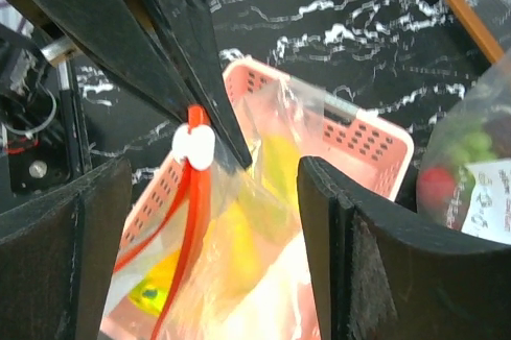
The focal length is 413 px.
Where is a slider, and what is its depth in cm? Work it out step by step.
Position in the image: (193, 147)
Endpoints: (173, 142), (214, 149)
Size in the image = sqrt((214 - 173)^2 + (149 - 142)^2) = 42 px
Physical size ≈ 1.5 cm
Depth = focal length * physical size / size in the image = 413 * 1.5 / 42 = 14.8 cm
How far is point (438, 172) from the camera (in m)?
0.391
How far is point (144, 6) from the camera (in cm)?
14.2
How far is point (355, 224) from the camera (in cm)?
8.7
